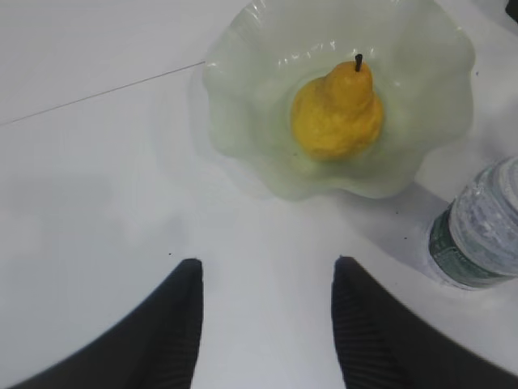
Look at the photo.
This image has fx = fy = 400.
**Question:** What's the camera depth reading for the pear at pixel (338, 113)? No need to be exact. Don't use digits.
**Answer:** Thirty centimetres.

**Question:** Any idea how wide the pear at pixel (338, 113) is? No need to be exact. Don't use digits.
**Answer:** Seven centimetres.

